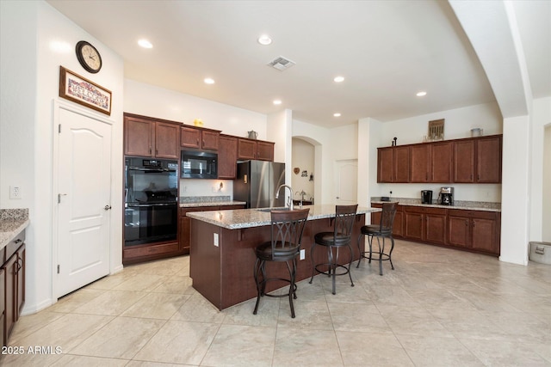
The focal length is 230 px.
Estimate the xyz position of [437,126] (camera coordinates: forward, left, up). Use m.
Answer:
(5.38, -3.75, 1.31)

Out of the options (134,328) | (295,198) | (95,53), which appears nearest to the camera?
(134,328)

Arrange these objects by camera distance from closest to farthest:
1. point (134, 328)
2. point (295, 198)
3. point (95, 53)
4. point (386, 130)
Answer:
point (134, 328) < point (95, 53) < point (386, 130) < point (295, 198)

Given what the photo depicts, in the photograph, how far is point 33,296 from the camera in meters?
2.24

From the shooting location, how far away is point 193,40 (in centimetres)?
284

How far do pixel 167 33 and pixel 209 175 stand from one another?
2.44 m

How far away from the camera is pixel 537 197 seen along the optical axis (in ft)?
13.9

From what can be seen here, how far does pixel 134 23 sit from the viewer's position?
256 cm

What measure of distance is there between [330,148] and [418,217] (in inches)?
122

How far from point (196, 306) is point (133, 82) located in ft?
12.5

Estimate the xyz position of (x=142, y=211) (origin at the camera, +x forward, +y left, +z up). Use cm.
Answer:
(356, 203, -42)

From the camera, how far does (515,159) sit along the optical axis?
3.93m

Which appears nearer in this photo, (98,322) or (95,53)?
(98,322)

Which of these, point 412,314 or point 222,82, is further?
point 222,82

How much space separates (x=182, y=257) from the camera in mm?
4066

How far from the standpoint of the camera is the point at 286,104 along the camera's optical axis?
199 inches

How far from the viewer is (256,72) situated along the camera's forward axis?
360 centimetres

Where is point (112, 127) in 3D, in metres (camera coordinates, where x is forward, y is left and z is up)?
(3.17, 2.22, 0.76)

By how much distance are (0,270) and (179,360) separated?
1.31 meters

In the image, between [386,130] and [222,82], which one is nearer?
[222,82]

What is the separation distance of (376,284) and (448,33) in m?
3.07

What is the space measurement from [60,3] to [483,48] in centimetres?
433

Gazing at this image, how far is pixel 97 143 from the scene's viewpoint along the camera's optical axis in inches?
116
